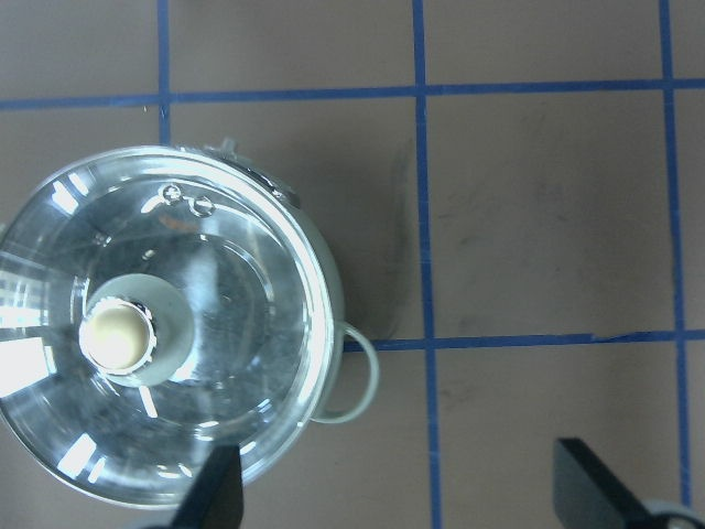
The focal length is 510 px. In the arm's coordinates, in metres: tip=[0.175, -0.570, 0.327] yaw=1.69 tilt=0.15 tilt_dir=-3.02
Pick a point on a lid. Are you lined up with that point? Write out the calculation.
Lid: at (167, 331)
Going straight down, the gripper lands at: (372, 358)
Gap right in the picture ~ -0.125 m
Gap up in the picture ~ 0.028 m
Picture right, in the arm's axes = (cos(yaw), sin(yaw)) = (cos(1.69), sin(1.69)) = (-0.119, 0.993)
Picture up, in the arm's axes = (-sin(yaw), cos(yaw)) = (-0.993, -0.119)
Move = gap right * picture right + gap up * picture up = -0.125 * (-0.119, 0.993) + 0.028 * (-0.993, -0.119) = (-0.013, -0.127) m
New position = tip + move = (0.175, -0.570) + (-0.013, -0.127) = (0.162, -0.697) m
Length of the move = sqrt((-0.013)**2 + (-0.127)**2) = 0.128 m
Lined up (within 0.02 m)? 0.128 >= 0.02, so no
